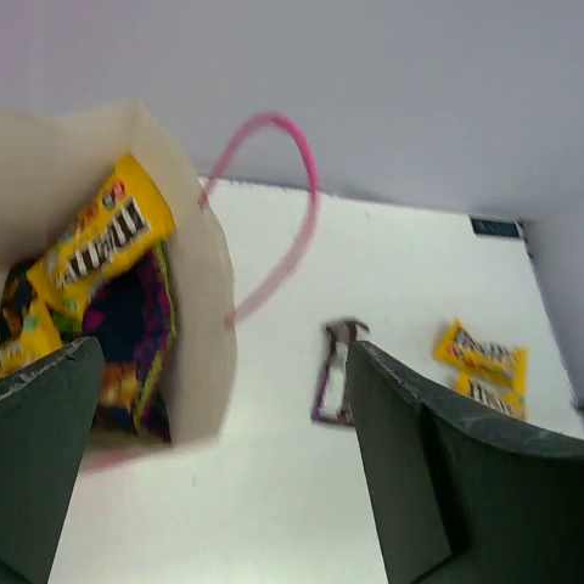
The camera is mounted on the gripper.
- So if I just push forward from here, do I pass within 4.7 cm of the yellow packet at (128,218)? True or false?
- false
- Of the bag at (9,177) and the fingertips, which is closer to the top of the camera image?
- the bag at (9,177)
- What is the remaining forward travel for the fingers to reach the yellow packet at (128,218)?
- about 15.5 cm
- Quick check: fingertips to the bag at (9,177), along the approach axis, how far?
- about 15.4 cm
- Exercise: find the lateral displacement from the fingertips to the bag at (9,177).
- left 13.5 cm
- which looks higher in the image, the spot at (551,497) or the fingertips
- the fingertips
